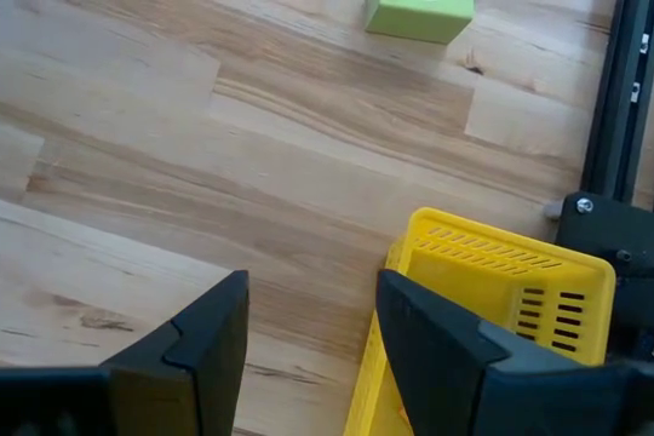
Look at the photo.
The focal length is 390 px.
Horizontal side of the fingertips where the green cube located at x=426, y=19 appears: right
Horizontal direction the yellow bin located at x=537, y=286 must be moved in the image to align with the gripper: left.
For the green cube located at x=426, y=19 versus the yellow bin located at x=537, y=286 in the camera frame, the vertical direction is up.
